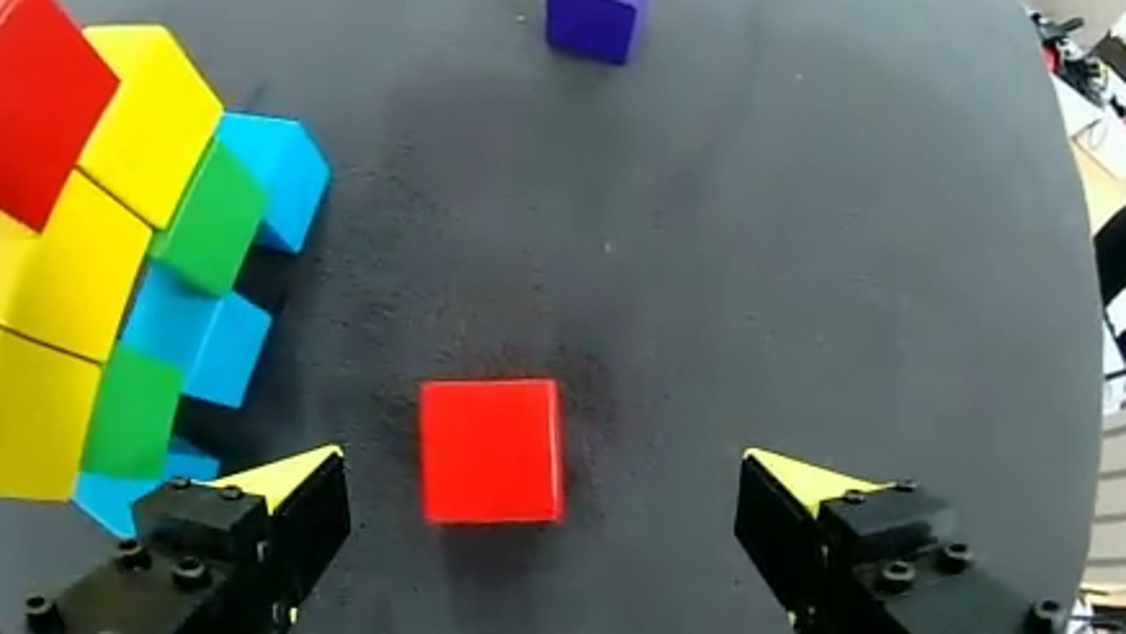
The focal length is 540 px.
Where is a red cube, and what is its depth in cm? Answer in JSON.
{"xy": [490, 429], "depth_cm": 11.1}
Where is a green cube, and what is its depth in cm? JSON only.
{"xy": [202, 246], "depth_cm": 10.5}
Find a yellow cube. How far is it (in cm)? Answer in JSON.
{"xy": [158, 124], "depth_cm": 8.2}
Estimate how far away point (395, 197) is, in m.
0.164
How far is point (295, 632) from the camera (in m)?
0.115
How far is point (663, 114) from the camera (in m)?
0.177
